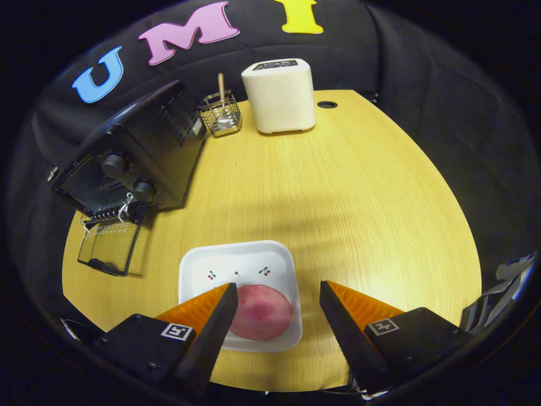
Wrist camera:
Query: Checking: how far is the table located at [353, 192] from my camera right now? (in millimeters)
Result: 243 mm
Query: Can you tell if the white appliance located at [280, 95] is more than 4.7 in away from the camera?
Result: Yes
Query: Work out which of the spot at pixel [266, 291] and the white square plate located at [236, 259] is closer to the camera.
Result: The spot at pixel [266, 291]
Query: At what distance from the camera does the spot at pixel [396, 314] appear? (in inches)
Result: 2.7 in
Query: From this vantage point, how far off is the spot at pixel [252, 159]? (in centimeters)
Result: 33.4 cm
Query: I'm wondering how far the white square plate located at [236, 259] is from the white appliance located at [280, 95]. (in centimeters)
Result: 31.1 cm
